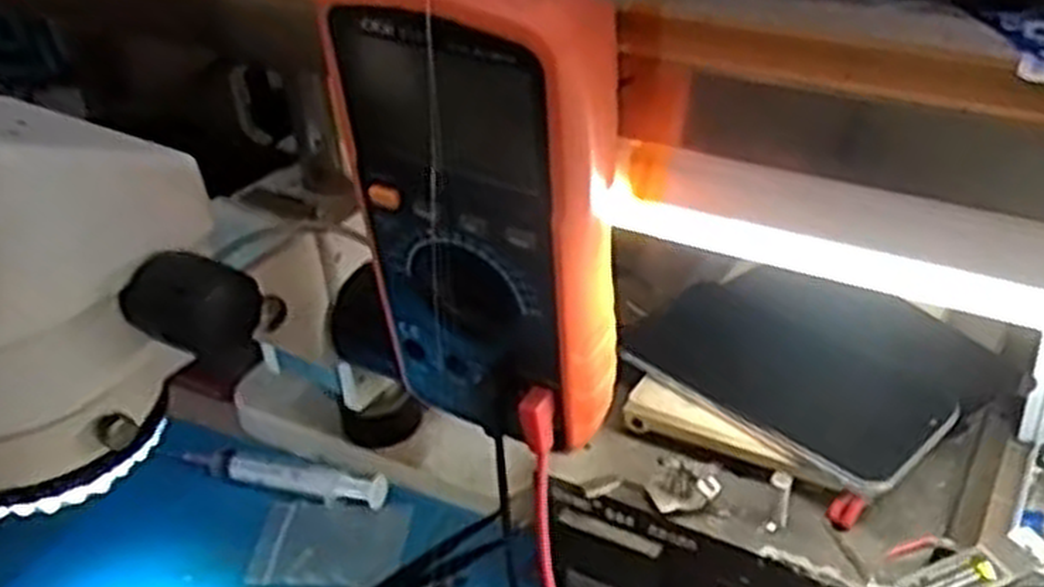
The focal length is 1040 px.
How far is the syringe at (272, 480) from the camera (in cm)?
55.6
